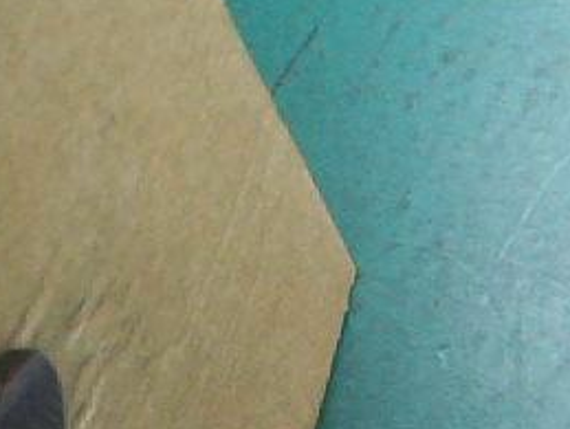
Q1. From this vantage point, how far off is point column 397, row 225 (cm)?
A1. ~26.9cm

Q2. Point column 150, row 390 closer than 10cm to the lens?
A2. no

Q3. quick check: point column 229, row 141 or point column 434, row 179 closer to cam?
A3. point column 229, row 141

